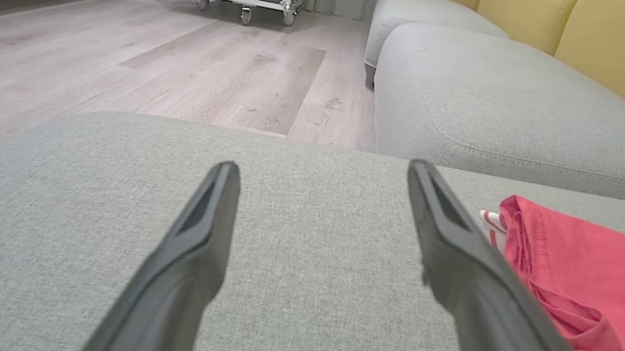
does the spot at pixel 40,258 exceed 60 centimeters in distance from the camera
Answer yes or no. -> No
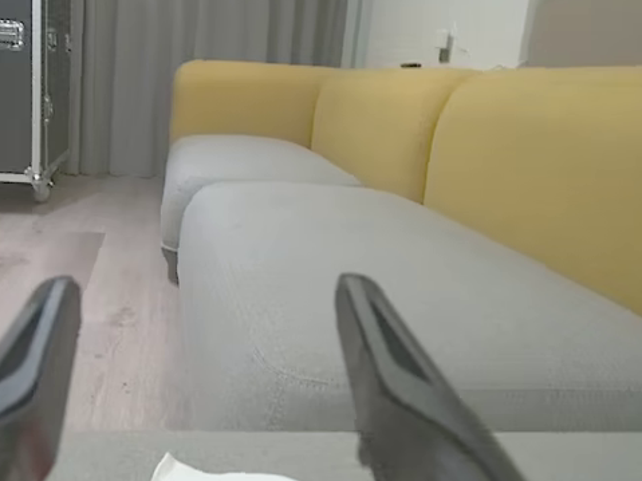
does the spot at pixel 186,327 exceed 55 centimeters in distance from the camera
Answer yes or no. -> Yes
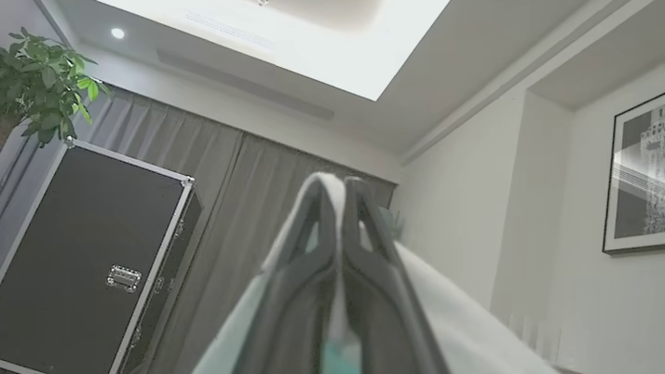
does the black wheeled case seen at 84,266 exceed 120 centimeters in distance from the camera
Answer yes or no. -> Yes
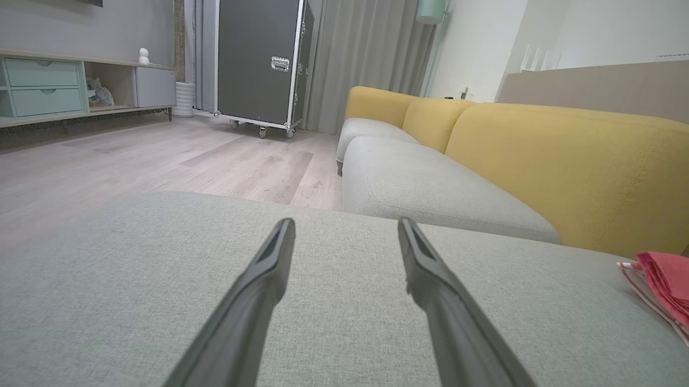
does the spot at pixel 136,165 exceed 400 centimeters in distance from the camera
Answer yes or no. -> No
